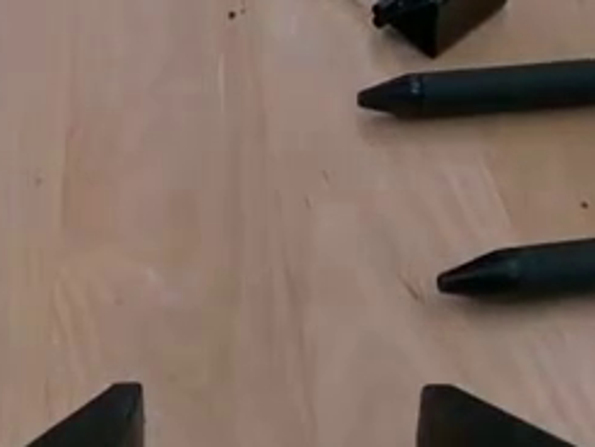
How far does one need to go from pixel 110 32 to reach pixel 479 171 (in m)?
0.106

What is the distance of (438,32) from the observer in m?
0.202

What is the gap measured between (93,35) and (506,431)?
165 mm

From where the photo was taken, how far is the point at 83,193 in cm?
17.0

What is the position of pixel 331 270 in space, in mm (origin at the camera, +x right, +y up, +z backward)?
(6, -9, -155)

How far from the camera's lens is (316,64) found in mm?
205

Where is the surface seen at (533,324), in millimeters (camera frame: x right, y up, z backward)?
(42, -19, -147)

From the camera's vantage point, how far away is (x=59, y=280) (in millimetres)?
151

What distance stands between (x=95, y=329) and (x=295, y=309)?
0.123ft

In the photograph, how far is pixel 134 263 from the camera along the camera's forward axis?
155mm

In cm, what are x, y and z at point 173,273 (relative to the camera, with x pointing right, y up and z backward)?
(-2.5, -1.0, -15.4)

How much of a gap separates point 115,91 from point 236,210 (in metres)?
0.054

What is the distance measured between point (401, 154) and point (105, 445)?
0.116 m

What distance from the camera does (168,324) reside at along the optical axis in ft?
0.475

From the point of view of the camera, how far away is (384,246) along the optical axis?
0.525ft

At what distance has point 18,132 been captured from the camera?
184mm

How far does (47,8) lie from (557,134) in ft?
0.464

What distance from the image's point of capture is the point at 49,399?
0.433ft
